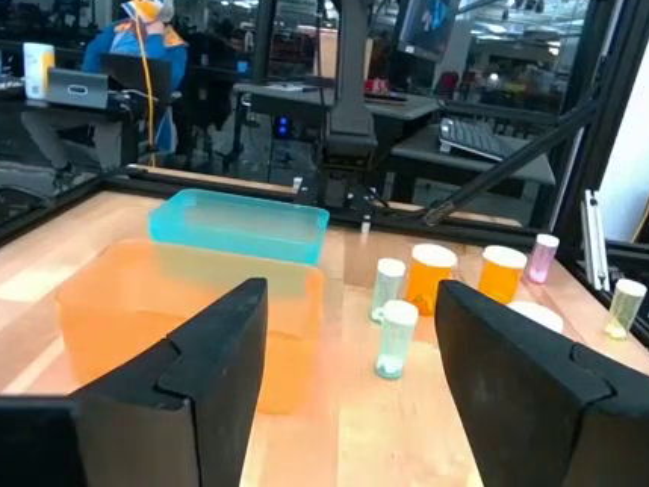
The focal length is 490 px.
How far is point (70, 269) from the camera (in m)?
0.516
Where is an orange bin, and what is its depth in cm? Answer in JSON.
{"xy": [149, 283], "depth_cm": 44.9}
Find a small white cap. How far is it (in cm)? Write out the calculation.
Location: (401, 313)
Edges: (383, 308), (418, 317)
Apparent size = √((418 - 383)² + (317 - 308)²) = 36 px
True size ≈ 2.9 cm
Depth = focal length · true size / apparent size = 490 · 2.9 / 36 = 39.5 cm
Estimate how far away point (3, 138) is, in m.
2.324
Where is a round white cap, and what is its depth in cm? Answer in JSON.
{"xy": [506, 257], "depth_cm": 53.2}
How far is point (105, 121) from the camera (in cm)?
201.1
